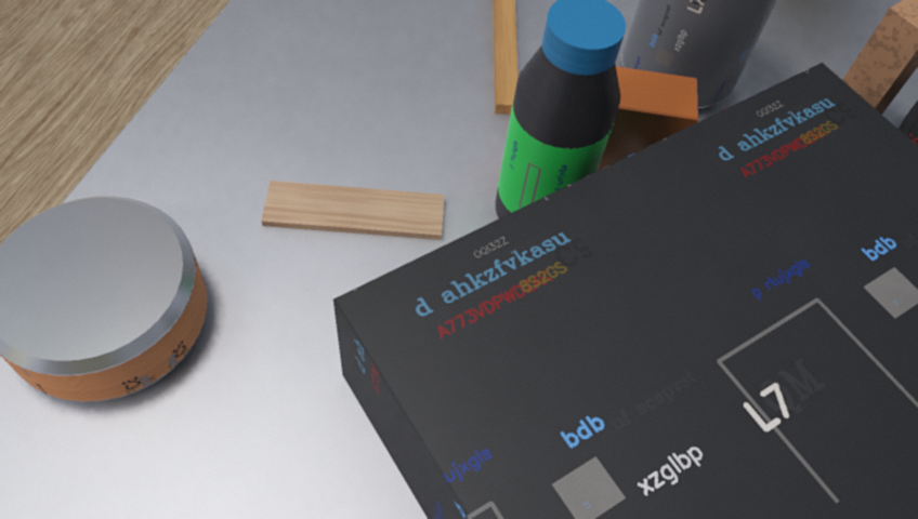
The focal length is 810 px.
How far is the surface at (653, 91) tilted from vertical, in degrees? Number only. 90
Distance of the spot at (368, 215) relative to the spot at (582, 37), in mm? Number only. 141
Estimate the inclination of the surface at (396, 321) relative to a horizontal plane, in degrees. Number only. 0
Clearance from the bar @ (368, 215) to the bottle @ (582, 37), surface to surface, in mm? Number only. 26
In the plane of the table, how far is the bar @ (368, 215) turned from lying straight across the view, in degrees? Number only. 3
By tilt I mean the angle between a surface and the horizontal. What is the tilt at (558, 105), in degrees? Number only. 70
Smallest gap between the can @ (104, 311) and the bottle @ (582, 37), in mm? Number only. 142
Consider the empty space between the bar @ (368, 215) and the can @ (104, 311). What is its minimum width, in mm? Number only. 36
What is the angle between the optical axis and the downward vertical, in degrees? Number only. 33
